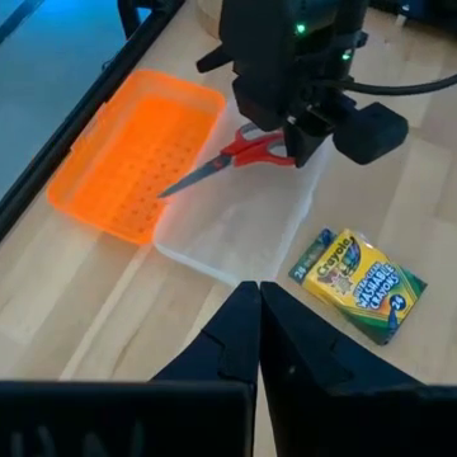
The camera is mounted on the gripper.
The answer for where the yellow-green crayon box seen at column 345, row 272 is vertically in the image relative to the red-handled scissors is down.
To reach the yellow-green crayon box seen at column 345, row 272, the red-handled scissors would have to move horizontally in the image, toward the right.
